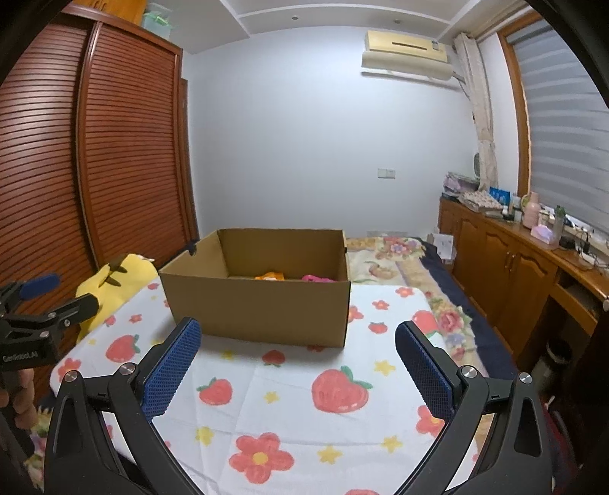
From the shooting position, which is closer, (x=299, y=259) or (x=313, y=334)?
(x=313, y=334)

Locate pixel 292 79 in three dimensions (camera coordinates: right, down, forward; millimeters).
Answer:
(-52, -1610, 1754)

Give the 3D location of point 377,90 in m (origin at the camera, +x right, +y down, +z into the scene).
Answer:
(0.731, -1.487, 1.698)

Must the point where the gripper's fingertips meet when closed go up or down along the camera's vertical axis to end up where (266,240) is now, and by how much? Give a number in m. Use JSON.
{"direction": "up", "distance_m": 0.065}

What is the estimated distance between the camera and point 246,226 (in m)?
2.39

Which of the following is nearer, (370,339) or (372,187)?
(370,339)

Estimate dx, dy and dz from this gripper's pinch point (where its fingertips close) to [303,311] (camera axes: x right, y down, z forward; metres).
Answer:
(0.007, 0.047, 0.195)

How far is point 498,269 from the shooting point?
3.589 feet

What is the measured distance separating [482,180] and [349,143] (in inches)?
49.56

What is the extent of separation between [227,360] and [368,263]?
3.403ft

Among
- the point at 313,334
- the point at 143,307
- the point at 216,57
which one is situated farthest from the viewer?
the point at 216,57

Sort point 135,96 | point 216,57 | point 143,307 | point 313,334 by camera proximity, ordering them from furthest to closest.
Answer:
1. point 216,57
2. point 135,96
3. point 143,307
4. point 313,334

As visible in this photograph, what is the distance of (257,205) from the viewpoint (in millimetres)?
2290

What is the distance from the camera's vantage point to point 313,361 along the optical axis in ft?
1.06

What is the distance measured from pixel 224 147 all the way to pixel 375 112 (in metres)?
1.49

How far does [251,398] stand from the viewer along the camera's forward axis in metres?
0.26

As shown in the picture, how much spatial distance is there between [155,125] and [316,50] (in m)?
1.67

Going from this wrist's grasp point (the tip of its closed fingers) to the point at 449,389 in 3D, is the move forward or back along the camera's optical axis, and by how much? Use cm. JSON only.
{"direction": "back", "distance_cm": 7.3}

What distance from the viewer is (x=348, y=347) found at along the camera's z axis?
34.7 cm

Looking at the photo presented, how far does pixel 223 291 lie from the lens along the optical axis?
1.076ft

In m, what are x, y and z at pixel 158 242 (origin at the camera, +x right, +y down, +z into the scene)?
(-0.743, -0.050, 1.088)

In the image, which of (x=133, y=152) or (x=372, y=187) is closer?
(x=133, y=152)

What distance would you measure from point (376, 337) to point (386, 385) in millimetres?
105

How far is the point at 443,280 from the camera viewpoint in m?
1.00

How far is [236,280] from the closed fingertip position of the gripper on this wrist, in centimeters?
20.6

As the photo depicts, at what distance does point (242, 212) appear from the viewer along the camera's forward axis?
233.9cm

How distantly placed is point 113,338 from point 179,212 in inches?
43.01
